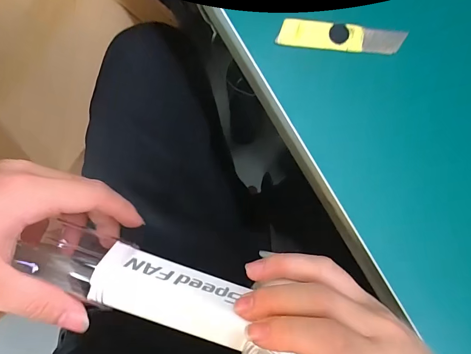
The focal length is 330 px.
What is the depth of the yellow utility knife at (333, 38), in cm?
25.0
